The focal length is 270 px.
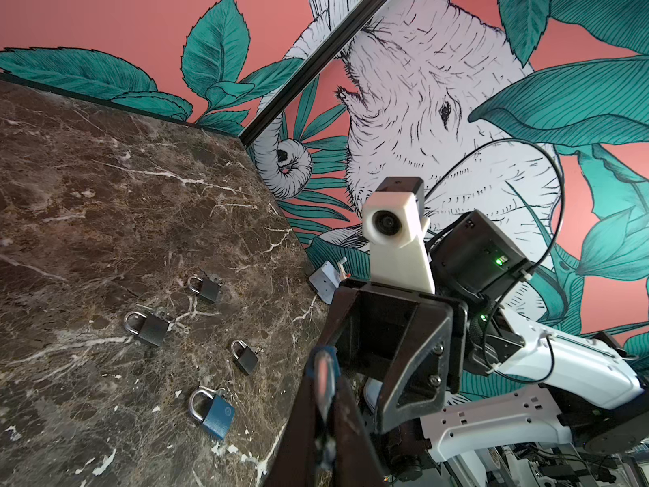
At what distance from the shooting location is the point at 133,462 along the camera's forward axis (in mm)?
280

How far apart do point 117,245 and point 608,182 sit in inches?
35.00

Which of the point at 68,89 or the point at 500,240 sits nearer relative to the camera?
the point at 500,240

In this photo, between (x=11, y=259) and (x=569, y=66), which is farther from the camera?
(x=569, y=66)

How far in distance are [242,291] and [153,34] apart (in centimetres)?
44.6

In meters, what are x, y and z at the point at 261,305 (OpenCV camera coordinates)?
(-0.122, 0.112, 0.532)

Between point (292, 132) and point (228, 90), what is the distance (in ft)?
0.67

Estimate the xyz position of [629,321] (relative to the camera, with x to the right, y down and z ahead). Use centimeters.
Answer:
(65.2, 15.5, 59.5)

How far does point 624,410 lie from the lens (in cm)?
32.3

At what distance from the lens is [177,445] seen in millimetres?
316

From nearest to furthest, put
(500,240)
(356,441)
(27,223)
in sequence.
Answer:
(356,441)
(500,240)
(27,223)

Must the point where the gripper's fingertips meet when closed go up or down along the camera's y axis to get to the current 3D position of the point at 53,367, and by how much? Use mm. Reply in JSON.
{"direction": "down", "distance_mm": 64}

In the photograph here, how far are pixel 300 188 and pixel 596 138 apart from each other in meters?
0.69

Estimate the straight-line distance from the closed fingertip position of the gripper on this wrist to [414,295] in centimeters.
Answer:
13.5

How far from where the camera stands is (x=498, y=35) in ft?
1.92

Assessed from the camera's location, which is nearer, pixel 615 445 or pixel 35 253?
pixel 35 253

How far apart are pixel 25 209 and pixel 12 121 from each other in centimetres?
12.6

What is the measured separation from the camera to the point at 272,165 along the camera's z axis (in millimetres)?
851

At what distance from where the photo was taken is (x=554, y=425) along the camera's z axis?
1.231ft

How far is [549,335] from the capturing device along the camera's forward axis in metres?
0.32

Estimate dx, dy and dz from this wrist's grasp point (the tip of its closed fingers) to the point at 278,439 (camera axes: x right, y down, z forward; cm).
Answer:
(-6.9, 22.8, 32.5)

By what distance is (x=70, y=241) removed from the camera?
0.33 metres

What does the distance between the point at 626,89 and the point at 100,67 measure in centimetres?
96.5

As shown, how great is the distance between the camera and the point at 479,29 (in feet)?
1.96

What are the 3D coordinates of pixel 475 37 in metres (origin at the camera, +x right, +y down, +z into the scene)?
(0.339, -0.433, 0.602)

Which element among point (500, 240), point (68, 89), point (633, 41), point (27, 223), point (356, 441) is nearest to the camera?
point (356, 441)

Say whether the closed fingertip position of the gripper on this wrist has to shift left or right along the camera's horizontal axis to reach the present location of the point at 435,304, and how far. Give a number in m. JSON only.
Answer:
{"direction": "right", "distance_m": 0.081}
